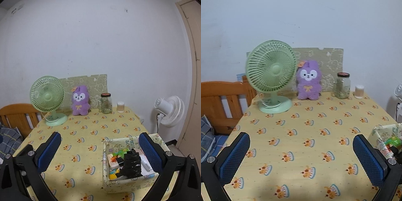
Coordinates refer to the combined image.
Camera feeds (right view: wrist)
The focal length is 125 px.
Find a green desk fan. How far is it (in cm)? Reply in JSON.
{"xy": [272, 76], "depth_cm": 46.0}
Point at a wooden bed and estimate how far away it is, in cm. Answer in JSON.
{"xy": [214, 102], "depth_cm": 78.0}
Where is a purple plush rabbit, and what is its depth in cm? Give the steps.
Position in the image: (309, 83)
Opposite edges: (309, 60), (309, 99)
Apparent span = 99 - 60 = 39 px
True span: about 22.6 cm
Distance from the camera = focal length * true span / apparent span = 125 * 22.6 / 39 = 72.4 cm
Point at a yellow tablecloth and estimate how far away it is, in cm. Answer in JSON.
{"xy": [299, 128], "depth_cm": 46.1}
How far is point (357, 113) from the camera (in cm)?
53.2
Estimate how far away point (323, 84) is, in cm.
77.7
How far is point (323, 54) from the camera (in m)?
0.70
